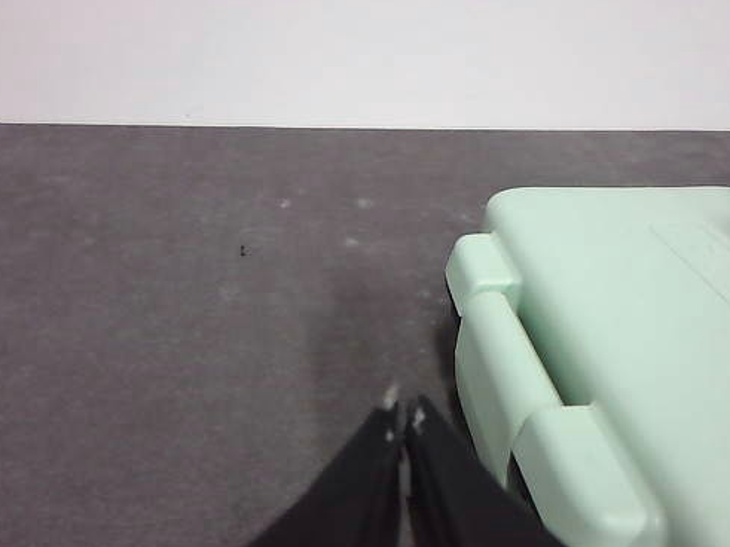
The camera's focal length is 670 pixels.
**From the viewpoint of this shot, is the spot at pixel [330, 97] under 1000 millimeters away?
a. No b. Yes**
b

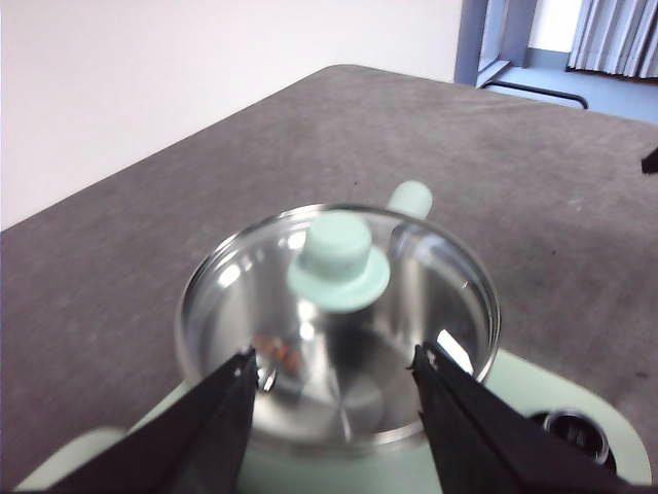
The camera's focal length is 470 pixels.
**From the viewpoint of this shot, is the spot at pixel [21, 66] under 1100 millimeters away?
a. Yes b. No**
a

